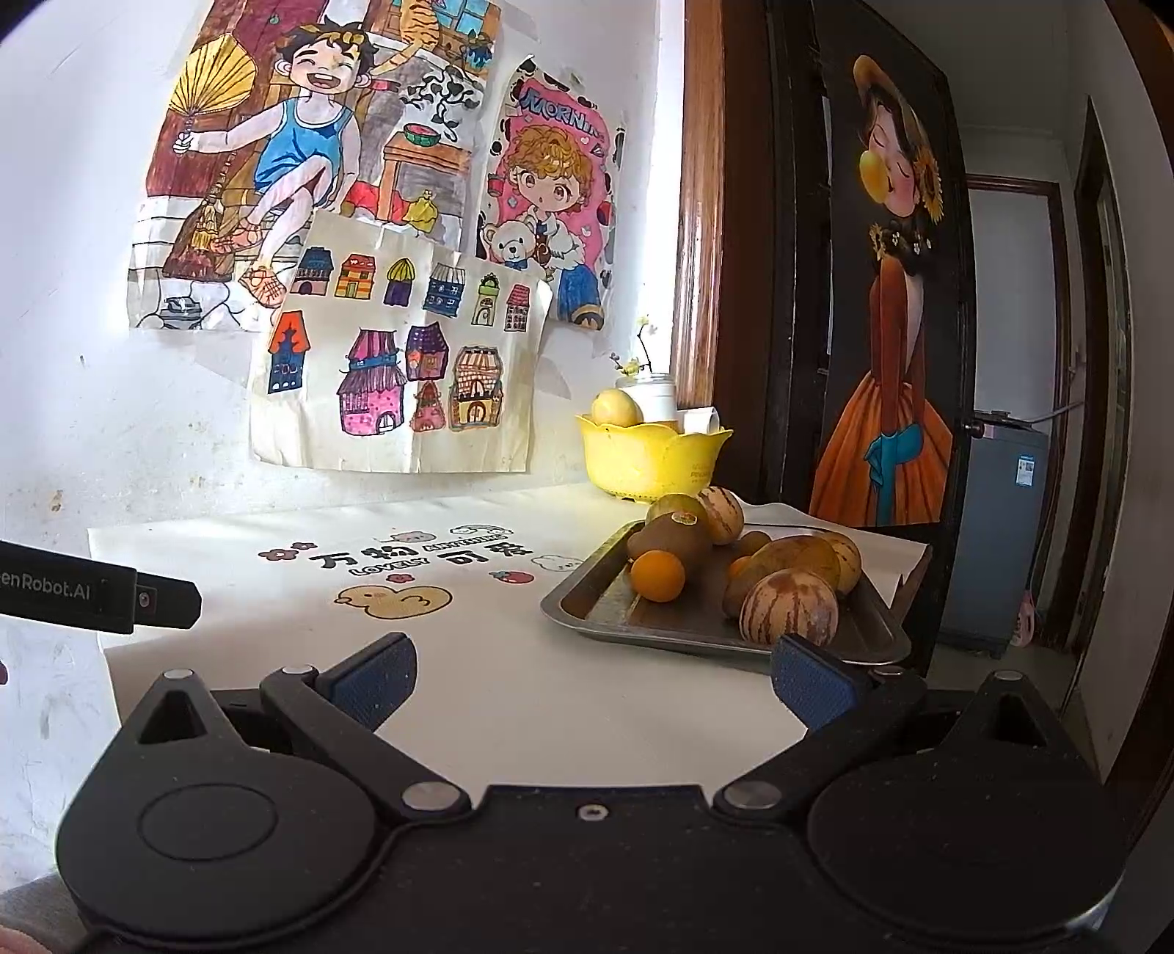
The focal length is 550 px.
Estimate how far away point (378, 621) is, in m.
0.28
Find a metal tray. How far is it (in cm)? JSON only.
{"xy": [596, 601], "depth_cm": 34.9}
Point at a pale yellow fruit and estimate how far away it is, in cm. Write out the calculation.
Pixel: (613, 409)
Edge pixels: (591, 408), (639, 408)
Size in pixels = 639 - 591 = 48 px
Physical size ~ 5.9 cm
Depth = focal length * physical size / size in pixels = 550 * 5.9 / 48 = 67.6 cm
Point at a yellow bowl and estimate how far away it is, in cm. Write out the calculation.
Pixel: (646, 461)
Edge pixels: (586, 456), (714, 468)
Size in pixels = sqrt((714 - 586)**2 + (468 - 456)**2) = 129 px
Physical size ~ 16.9 cm
Depth = focal length * physical size / size in pixels = 550 * 16.9 / 129 = 72.1 cm
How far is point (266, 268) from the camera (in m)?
0.42
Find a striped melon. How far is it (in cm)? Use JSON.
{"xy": [792, 601], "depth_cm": 25.7}
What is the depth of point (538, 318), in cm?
70.1
